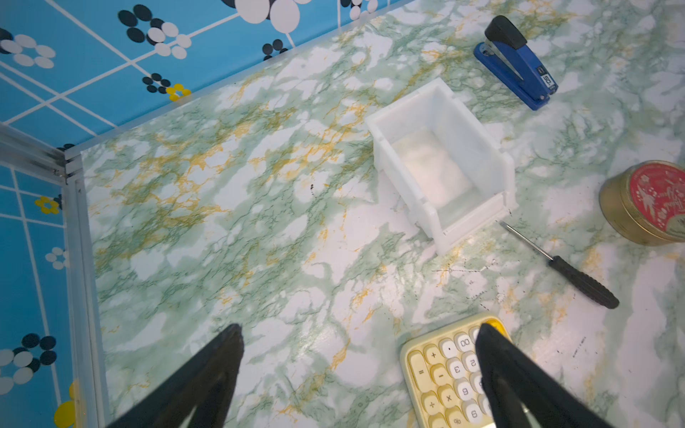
How far forward is the red-lidded tin at pixel (629, 199), measured from the fingertips along where the gripper points? (Unit: inches) Use a full sentence.
Answer: The gripper's remaining advance to be level with the red-lidded tin at pixel (629, 199) is 7.8 inches.
By how much should the gripper move forward to bring its tips level with the screwdriver at pixel (581, 280)? (Unit: inches) Use a full sentence.
Answer: To be level with the screwdriver at pixel (581, 280), the gripper must still advance 6.0 inches.
In which lateral direction, left or right, does the screwdriver at pixel (581, 280) sit relative to the gripper? Use a full sentence.
Answer: Compared with the jaws, the screwdriver at pixel (581, 280) is off to the right.
Is the gripper more to the left than the red-lidded tin at pixel (629, 199) is? (Y/N)
Answer: Y
